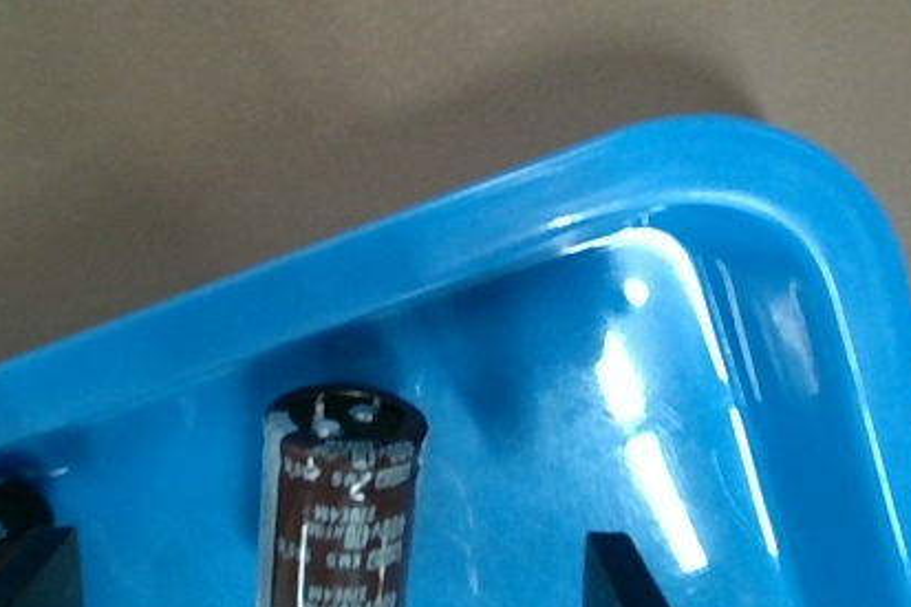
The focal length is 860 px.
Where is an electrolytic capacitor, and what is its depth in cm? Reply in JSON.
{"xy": [338, 522], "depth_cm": 14.6}
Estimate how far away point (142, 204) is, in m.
0.164
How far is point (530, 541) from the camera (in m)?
0.178
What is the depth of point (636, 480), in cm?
17.4
